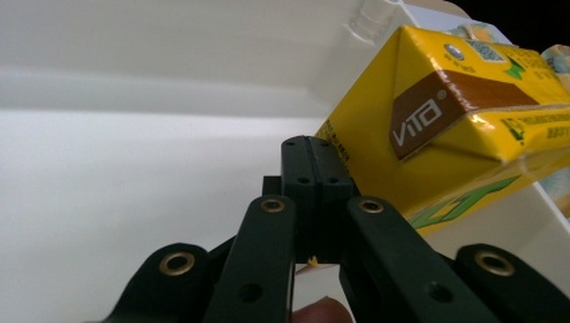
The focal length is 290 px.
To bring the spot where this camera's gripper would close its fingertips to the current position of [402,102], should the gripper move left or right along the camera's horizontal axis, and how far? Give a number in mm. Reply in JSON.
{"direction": "right", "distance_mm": 20}

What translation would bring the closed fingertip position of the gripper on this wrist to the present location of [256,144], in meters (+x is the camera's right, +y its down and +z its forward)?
(-0.027, -0.016, 0.062)

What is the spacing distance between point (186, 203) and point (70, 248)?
0.157 feet

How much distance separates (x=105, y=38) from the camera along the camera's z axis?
14.4 centimetres

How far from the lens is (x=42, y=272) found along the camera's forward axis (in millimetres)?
107

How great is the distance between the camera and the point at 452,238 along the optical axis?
0.415ft

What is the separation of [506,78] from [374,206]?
0.05 meters

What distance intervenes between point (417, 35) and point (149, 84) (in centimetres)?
14.9

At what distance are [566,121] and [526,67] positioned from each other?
0.02 meters

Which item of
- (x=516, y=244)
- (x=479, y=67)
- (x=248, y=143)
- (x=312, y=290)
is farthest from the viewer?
(x=248, y=143)

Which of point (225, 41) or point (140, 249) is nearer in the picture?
point (140, 249)

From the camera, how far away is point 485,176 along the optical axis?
6.4 centimetres

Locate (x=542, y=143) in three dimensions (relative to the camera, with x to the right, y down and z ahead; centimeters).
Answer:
(5.5, -0.4, 6.2)

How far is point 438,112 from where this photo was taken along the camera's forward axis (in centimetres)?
6.6

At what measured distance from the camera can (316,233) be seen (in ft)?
0.27

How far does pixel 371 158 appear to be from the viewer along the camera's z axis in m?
0.08

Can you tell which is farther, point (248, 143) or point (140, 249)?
point (248, 143)

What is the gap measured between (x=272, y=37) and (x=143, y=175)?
0.344 feet

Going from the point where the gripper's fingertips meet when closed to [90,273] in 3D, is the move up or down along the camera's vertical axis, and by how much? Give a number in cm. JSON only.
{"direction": "down", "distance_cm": 3.7}

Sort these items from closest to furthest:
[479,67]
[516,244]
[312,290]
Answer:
[479,67] → [516,244] → [312,290]

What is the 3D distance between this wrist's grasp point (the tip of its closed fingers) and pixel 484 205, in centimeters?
7.1

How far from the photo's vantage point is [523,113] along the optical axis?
6.4cm

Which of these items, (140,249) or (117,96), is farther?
(117,96)

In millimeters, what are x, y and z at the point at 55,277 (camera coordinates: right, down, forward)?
(-85, 44, 108)

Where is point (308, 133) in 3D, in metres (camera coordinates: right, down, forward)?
(0.017, -0.018, 0.196)

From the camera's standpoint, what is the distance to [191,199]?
0.468 ft

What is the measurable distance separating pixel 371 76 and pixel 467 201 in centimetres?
5.4
